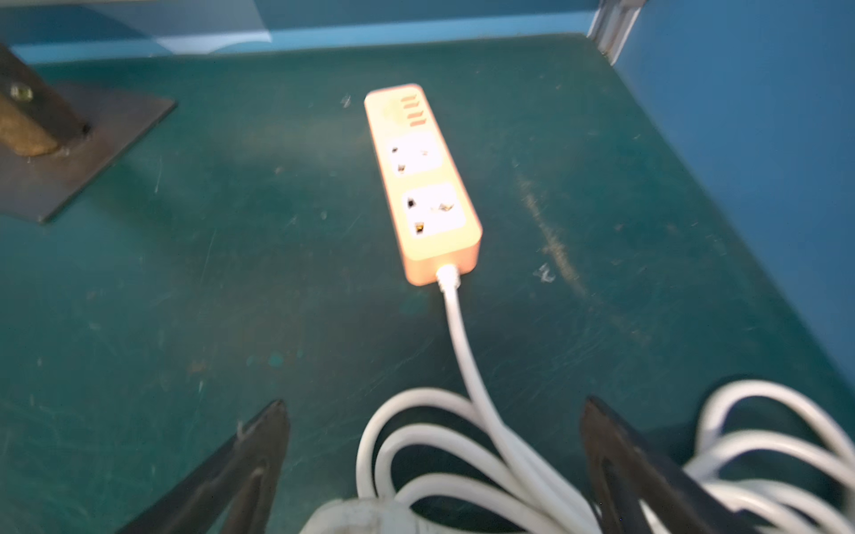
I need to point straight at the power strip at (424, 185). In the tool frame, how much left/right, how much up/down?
You'd move 0.8 cm to the left and 3.3 cm up.
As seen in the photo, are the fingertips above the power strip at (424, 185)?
No.
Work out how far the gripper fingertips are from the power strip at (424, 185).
I estimate 14.5 cm.
